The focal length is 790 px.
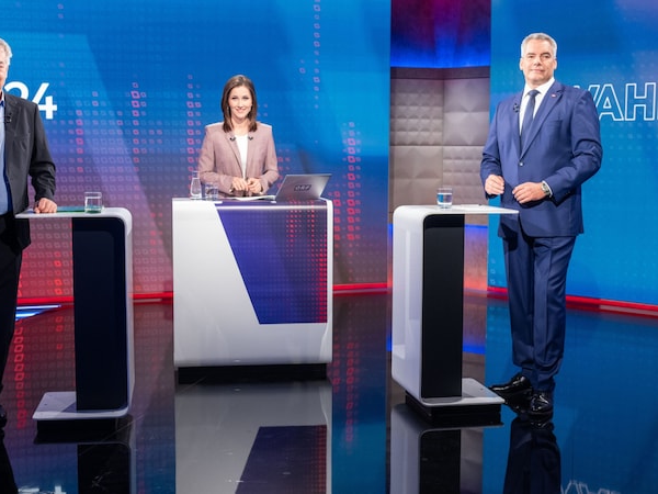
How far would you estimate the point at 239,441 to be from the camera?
3351mm

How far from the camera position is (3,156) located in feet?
11.1

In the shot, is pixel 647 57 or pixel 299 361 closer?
pixel 299 361

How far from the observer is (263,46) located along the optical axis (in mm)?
6593

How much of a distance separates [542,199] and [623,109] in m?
2.89

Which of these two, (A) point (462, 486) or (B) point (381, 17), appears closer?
(A) point (462, 486)

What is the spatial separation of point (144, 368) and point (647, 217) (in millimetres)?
4016

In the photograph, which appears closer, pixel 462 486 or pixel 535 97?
pixel 462 486

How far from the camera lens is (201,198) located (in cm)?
440

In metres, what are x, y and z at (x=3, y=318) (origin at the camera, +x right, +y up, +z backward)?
(-1.48, -0.33, -3.52)

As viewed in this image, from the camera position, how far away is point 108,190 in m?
6.34

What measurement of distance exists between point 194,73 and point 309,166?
1246mm

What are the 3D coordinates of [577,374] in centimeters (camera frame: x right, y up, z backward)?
(139, -72, -453)

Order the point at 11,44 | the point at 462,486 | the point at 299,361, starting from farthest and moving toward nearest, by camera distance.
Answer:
the point at 11,44, the point at 299,361, the point at 462,486

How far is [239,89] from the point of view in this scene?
15.8ft

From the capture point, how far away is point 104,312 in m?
3.38

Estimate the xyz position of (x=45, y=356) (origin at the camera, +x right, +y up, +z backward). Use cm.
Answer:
(-173, -67, -475)

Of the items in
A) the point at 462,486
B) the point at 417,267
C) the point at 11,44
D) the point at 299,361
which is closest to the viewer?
the point at 462,486

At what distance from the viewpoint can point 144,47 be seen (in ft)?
20.7

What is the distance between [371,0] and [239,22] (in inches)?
46.3

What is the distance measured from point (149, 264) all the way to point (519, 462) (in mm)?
4089

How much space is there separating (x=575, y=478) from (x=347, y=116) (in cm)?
438

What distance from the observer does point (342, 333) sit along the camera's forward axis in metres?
5.51
